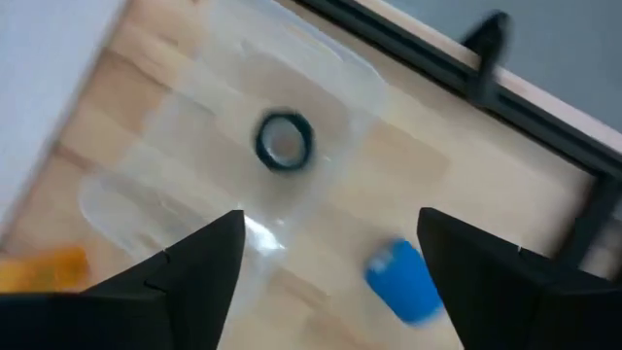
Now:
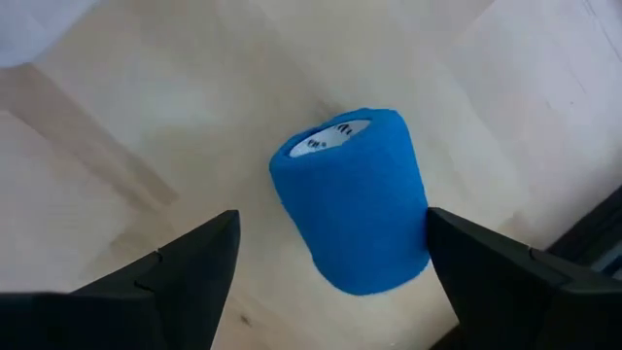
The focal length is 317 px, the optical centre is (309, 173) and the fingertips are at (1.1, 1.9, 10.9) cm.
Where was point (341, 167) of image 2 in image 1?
[398, 270]
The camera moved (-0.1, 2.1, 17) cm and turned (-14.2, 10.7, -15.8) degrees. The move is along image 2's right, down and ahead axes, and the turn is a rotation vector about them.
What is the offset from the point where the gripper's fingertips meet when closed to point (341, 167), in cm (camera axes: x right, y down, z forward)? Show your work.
Match in image 1: (398, 270)
Lens distortion: small, but the parallax is too slight for a reliable depth
Depth ≈ 9.3 cm
Right of the camera = (x - centre x) * depth / focal length = (341 - 309) * 9.3 / 317 = 0.9 cm
Down from the camera = (y - centre y) * depth / focal length = (167 - 173) * 9.3 / 317 = -0.2 cm
From the fingertips = (right, down, depth) - fingertips = (0.9, -0.2, 9.3) - (1.1, 1.9, 10.9) = (-0.2, -2.1, -1.6) cm
Between the fingers? no
